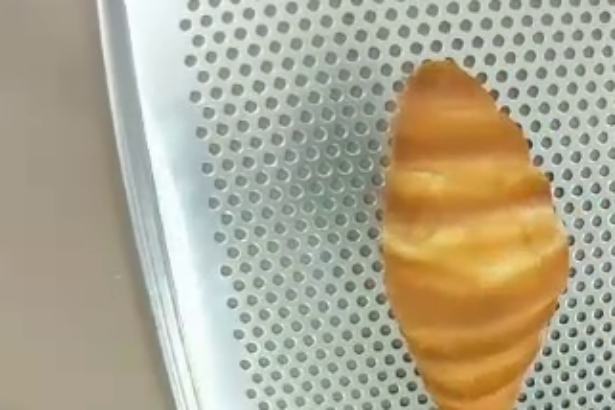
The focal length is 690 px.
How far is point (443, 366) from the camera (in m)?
0.26
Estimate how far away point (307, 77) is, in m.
0.25
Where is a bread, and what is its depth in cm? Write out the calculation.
Position in the image: (476, 240)
Edge pixels: (382, 248), (566, 248)
Size in the image = 566 - 382 = 184 px
Physical size ≈ 6.6 cm
Depth = focal length × physical size / size in the image = 690 × 6.6 / 184 = 24.8 cm
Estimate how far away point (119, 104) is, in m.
0.24
